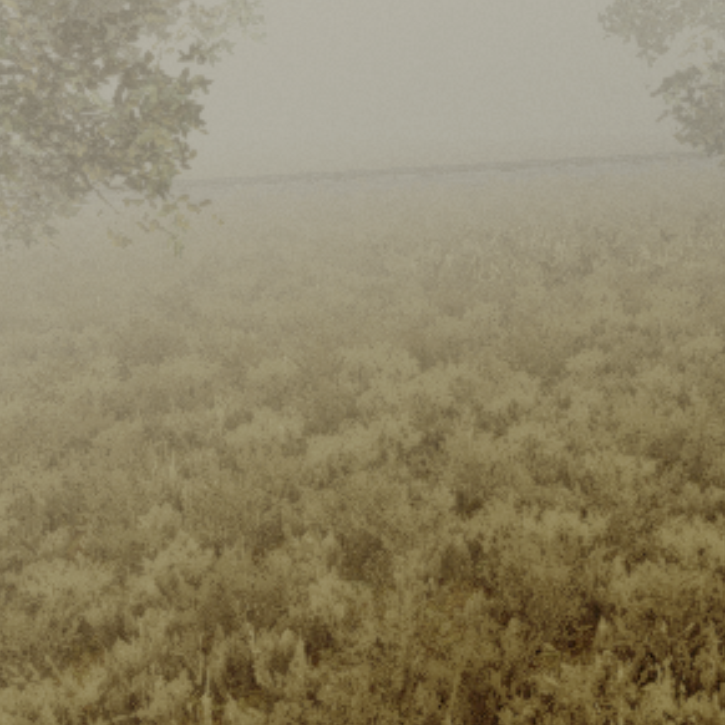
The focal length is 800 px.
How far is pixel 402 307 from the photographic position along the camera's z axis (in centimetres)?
1291

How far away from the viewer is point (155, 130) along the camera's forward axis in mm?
10562

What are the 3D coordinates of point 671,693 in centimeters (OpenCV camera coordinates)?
(166, 177, 410)

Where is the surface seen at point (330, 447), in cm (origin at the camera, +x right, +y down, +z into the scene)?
(-21, 73, 729)

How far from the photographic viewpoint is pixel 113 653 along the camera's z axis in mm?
5448

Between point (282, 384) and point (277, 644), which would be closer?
point (277, 644)

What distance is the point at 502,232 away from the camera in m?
17.7

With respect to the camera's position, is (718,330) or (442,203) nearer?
(718,330)

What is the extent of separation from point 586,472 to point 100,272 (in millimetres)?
13406

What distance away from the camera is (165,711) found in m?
4.85

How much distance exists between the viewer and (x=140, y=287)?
15.6 metres

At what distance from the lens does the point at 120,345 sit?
37.2ft

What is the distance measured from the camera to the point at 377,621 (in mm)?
5190

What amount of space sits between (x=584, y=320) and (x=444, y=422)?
11.5ft

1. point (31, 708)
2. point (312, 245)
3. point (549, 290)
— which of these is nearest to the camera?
point (31, 708)

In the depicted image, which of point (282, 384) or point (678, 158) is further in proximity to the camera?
point (678, 158)

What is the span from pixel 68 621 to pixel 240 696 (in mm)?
1314

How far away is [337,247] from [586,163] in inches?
704

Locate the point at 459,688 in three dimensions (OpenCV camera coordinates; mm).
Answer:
(553, 1730, 4327)

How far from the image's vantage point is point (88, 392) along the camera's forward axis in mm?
10054

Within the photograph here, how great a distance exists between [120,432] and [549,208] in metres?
16.0

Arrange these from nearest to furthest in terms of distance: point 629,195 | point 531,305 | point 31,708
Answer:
point 31,708 → point 531,305 → point 629,195

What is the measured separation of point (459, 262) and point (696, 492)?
33.3ft
